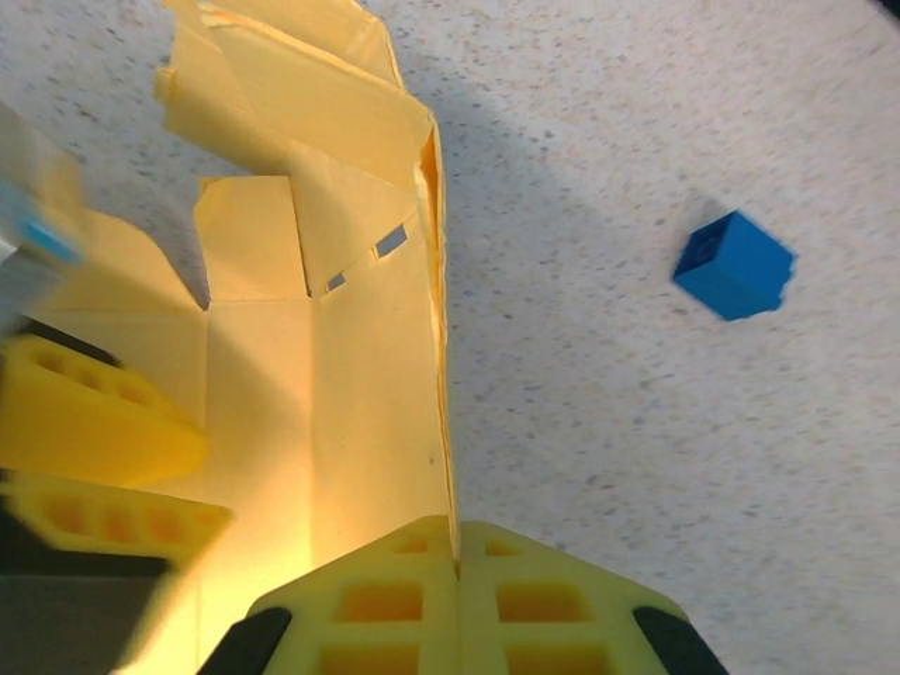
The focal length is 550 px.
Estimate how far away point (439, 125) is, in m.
0.254
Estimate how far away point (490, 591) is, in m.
0.068
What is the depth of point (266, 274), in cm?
21.0
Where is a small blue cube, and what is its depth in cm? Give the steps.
Location: (733, 267)
Edge pixels: (692, 236), (780, 301)
Size in pixels = √((780 - 692)² + (301 - 236)²) = 109 px
True size ≈ 5.2 cm
Depth = focal length · true size / size in pixels = 550 · 5.2 / 109 = 26.2 cm
